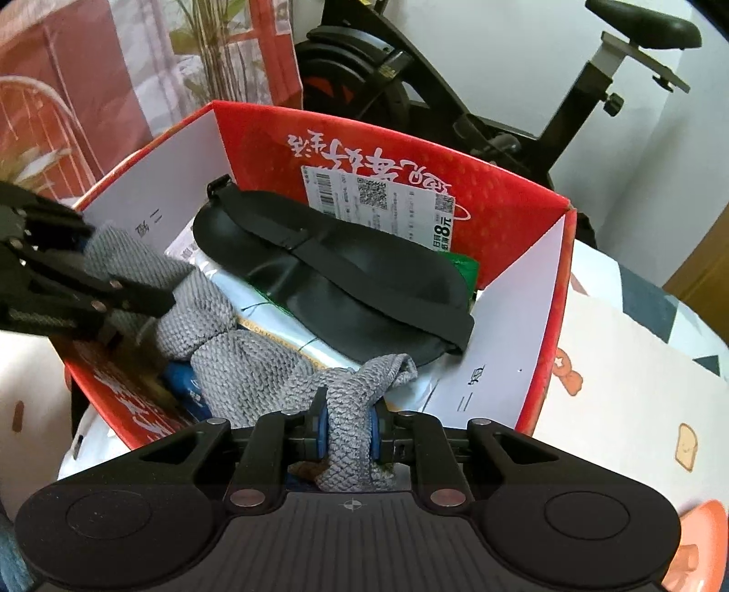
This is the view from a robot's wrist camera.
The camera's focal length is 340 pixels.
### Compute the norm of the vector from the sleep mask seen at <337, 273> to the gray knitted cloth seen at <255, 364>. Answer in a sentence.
That's roughly 0.087 meters.

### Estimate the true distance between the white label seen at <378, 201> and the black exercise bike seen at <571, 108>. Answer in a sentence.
My estimate is 0.589 meters.

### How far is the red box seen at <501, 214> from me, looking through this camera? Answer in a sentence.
It's 0.194 meters away.

